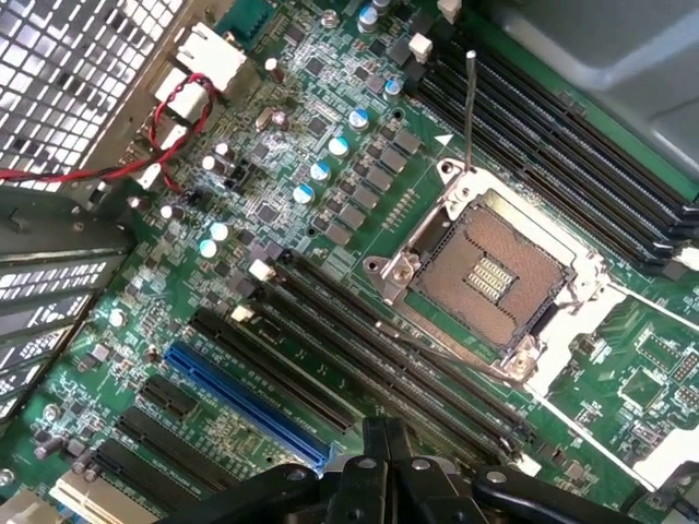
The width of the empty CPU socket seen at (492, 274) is 0.058 meters.
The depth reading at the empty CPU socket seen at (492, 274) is 0.202 meters.
